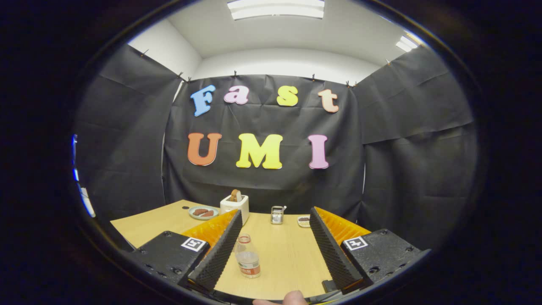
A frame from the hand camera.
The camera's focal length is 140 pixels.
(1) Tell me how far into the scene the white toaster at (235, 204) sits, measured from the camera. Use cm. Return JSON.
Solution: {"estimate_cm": 65.0}
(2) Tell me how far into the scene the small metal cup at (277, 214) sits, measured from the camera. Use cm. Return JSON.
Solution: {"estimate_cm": 74.4}
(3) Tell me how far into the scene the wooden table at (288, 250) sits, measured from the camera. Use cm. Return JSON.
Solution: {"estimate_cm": 42.0}
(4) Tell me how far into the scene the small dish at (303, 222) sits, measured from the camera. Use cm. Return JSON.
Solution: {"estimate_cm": 69.7}
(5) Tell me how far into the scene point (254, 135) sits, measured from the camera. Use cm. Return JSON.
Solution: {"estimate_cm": 104.6}
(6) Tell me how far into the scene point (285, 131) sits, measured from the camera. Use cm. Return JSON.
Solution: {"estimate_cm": 105.3}
